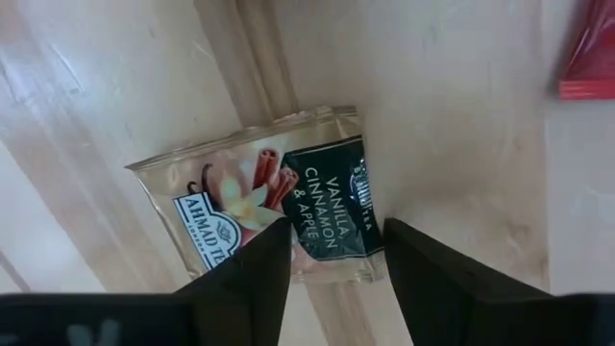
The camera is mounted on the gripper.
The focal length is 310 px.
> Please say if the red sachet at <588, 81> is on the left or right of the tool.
Right
